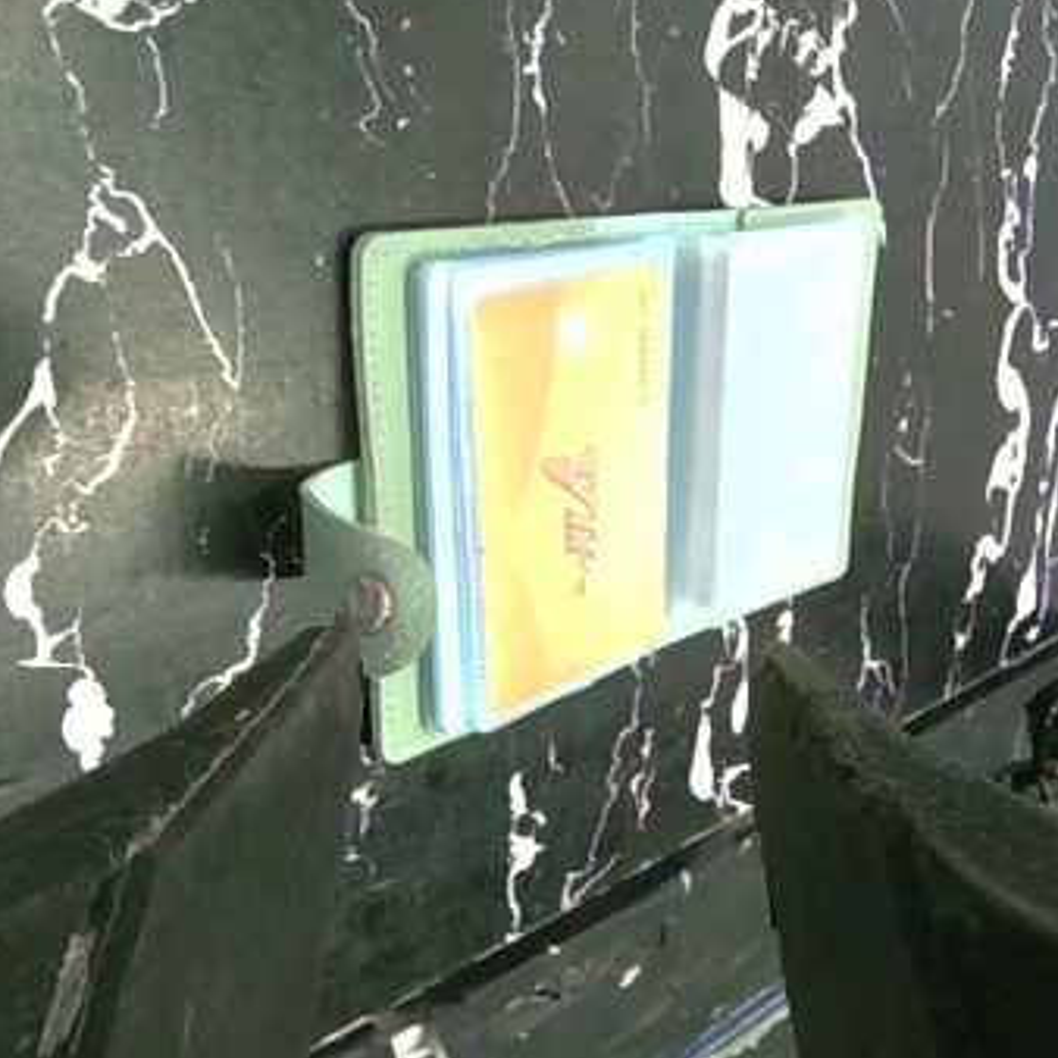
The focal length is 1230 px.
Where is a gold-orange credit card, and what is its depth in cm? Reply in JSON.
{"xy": [574, 349], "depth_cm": 24.5}
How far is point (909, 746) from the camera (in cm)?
10.3
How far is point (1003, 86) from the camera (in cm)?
35.5
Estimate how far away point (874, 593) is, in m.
0.371
